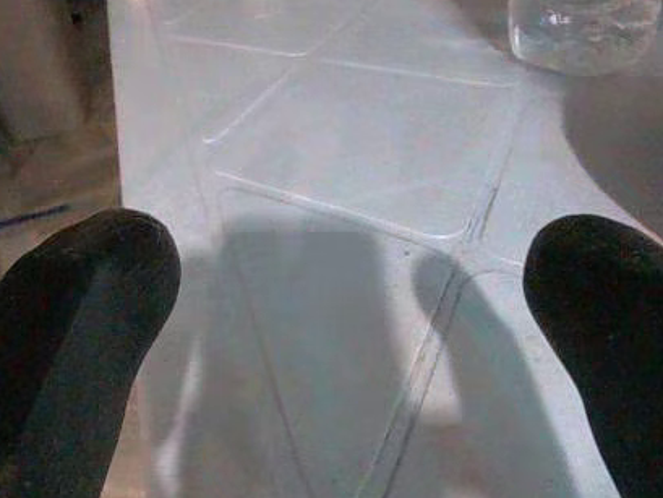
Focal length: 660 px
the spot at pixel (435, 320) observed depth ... 6.7 inches
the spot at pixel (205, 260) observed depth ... 7.8 inches
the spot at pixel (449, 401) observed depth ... 6.0 inches
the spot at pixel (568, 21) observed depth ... 10.6 inches
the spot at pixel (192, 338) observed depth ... 6.8 inches
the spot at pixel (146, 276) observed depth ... 3.6 inches
